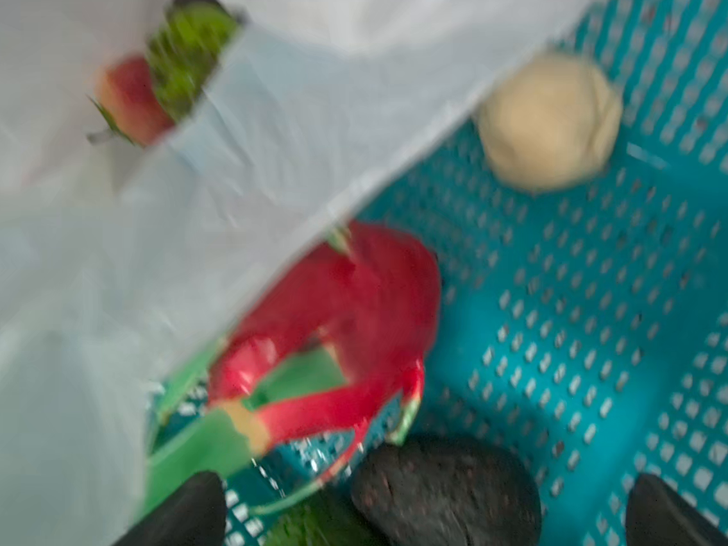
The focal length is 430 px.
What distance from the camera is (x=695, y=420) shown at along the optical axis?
0.567ft

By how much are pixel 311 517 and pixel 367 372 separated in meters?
0.076

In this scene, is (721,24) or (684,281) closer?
(721,24)

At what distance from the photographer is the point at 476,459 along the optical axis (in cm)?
19.0

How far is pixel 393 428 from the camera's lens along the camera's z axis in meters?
0.232

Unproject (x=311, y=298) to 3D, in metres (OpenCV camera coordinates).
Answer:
(-0.020, 0.009, 0.183)

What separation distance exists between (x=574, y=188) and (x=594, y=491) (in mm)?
152

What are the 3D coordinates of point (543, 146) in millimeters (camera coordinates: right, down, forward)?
(86, -56, 191)

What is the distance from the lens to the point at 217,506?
101mm

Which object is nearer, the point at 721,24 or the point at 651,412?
the point at 721,24

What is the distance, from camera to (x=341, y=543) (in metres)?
0.199

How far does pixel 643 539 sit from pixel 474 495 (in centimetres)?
10.6

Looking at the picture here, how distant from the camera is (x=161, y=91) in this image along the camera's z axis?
29.3cm

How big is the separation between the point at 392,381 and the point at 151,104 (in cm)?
24.9

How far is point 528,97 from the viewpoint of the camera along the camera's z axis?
0.192 meters

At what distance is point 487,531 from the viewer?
178 millimetres

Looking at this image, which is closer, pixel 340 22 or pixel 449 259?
pixel 340 22
